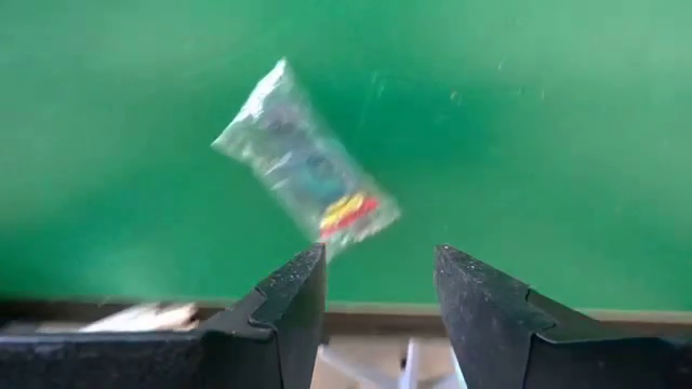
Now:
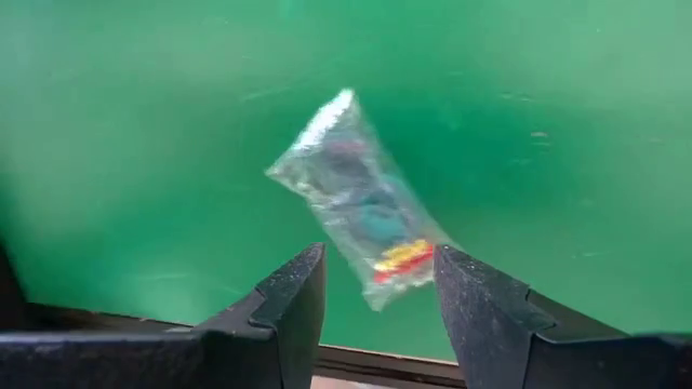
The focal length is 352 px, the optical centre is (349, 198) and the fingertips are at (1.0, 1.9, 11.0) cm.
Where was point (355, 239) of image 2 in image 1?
[298, 199]
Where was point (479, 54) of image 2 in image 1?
[399, 24]
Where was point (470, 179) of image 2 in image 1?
[399, 138]
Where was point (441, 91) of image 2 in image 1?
[367, 59]
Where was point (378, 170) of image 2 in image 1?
[315, 134]
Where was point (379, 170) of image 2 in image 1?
[315, 134]
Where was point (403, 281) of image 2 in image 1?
[345, 236]
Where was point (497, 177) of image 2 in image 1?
[422, 135]
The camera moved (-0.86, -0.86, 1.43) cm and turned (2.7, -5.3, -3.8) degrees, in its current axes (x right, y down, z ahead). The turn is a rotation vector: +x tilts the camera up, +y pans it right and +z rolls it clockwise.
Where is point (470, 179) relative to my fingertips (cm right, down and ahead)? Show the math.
Match in image 1: (399, 138)
Lens distortion: small
With the camera's turn undone = (399, 138) rotated by (-2.7, 5.3, 3.8) degrees = (436, 159)
Shift in x = 436 - 470 = -34 px
Pixels from centre = 436 - 349 = 87 px
Depth = (focal length * move right - pixels from centre * move ahead) / shift = (352 * (-0.86) - 87 * 1.43) / (-34) = (-302.72 - 124.41) / (-34) = -427.13 / (-34) = 12.6 cm
Right of the camera = (x - centre x) * depth / focal length = (470 - 349) * 12.6 / 352 = 4.3 cm
Down from the camera = (y - centre y) * depth / focal length = (179 - 198) * 12.6 / 352 = -0.7 cm
Offset = (right, down, depth) - fingertips = (4.3, -0.7, 12.6) - (1.0, 1.9, 11.0) = (3.3, -2.6, 1.6) cm
Between the fingers? no
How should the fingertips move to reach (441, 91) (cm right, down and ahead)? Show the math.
Match in image 1: (367, 59)
Lens distortion: small
With the camera's turn undone = (367, 59) rotated by (-2.7, 5.3, 3.8) degrees = (408, 79)
Shift in x = 408 - 441 = -33 px
Pixels from centre = 408 - 349 = 59 px
Depth = (focal length * move right - pixels from centre * move ahead) / shift = (352 * (-0.86) - 59 * 1.43) / (-33) = (-302.72 - 84.37) / (-33) = -387.09 / (-33) = 11.7 cm
Right of the camera = (x - centre x) * depth / focal length = (441 - 349) * 11.7 / 352 = 3.1 cm
Down from the camera = (y - centre y) * depth / focal length = (91 - 198) * 11.7 / 352 = -3.6 cm
Offset = (right, down, depth) - fingertips = (3.1, -3.6, 11.7) - (1.0, 1.9, 11.0) = (2.1, -5.5, 0.7) cm
Between the fingers? no
